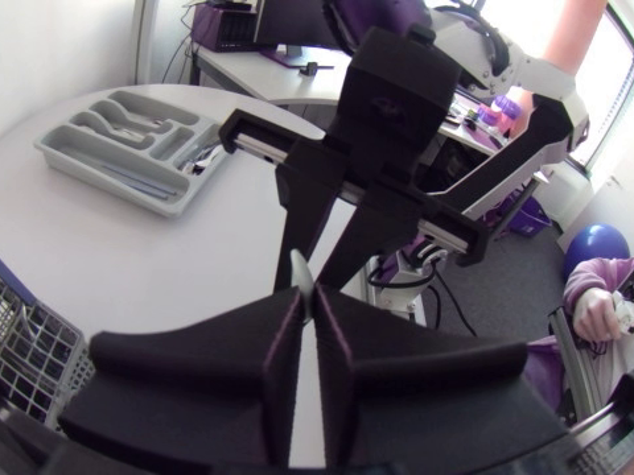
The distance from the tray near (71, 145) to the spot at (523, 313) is 239 cm.
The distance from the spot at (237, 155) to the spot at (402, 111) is 54 cm.
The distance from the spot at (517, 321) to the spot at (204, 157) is 199 cm.
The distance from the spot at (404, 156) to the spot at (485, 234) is 6 cm.
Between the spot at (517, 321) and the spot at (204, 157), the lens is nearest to the spot at (204, 157).
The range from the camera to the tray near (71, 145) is 44 cm.
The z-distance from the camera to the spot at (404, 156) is 14 cm.
